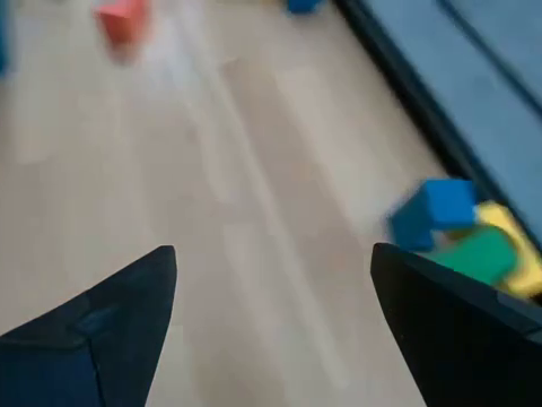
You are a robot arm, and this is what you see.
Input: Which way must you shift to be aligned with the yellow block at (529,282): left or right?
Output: right
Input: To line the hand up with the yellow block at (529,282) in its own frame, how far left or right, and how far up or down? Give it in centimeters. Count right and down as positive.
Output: 18.1, 7.7
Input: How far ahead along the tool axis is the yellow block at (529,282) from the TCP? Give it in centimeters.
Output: 10.7
